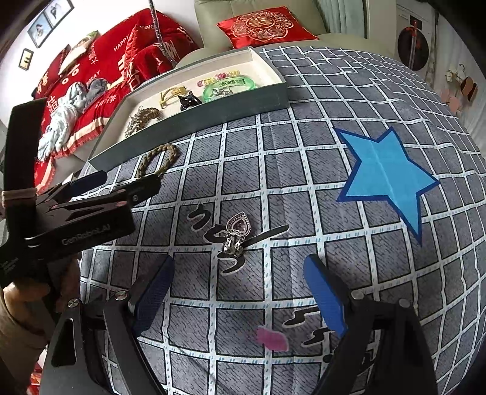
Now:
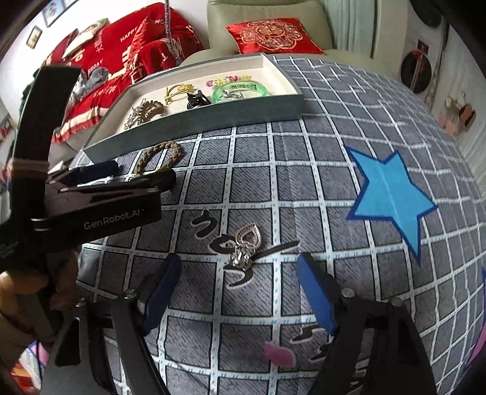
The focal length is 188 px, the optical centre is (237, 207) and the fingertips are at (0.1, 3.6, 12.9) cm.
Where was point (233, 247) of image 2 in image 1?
[225, 236]
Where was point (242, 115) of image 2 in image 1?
[232, 110]
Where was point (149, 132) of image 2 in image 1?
[147, 137]
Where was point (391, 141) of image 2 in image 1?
[385, 118]
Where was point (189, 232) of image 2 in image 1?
[186, 226]
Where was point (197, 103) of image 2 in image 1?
[189, 104]
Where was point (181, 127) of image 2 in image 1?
[175, 129]
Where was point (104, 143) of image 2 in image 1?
[107, 152]
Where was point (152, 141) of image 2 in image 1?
[151, 145]
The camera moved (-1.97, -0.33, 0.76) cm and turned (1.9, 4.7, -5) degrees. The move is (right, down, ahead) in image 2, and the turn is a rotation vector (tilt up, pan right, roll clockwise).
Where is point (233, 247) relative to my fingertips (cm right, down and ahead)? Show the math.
Same point in image 1: (225, 236)
Lens distortion: small
Corrected for the turn = (225, 236) rotated by (-1.9, -4.7, 5) degrees = (206, 241)
Parallax in x = 206 - 233 = -27 px
Pixels from centre = 206 - 237 = -31 px
Depth = (focal length * move right - pixels from centre * move ahead) / parallax = (188 * (-1.97) - (-31) * 0.76) / (-27) = (-370.36 - (-23.56)) / (-27) = -346.8 / (-27) = 12.8 cm
Right of the camera = (x - centre x) * depth / focal length = (233 - 237) * 12.8 / 188 = -0.3 cm
Down from the camera = (y - centre y) * depth / focal length = (247 - 207) * 12.8 / 188 = 2.7 cm
From the fingertips = (right, down, depth) - fingertips = (-0.3, 2.7, 12.8) - (0.1, 3.6, 12.9) = (-0.4, -0.9, -0.1) cm
If I closed now, would that point be between the fingertips? yes
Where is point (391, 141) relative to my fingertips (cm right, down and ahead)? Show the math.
Same point in image 1: (385, 118)
Lens distortion: too large to triangulate
Estimated depth ≈ 16.8 cm
Right of the camera ≈ 19.8 cm
Down from the camera ≈ -8.5 cm
From the fingertips = (right, down, depth) - fingertips = (19.8, -8.5, 16.8) - (0.1, 3.6, 12.9) = (19.7, -12.1, 3.9) cm
If I closed now, would that point be between the fingertips? no
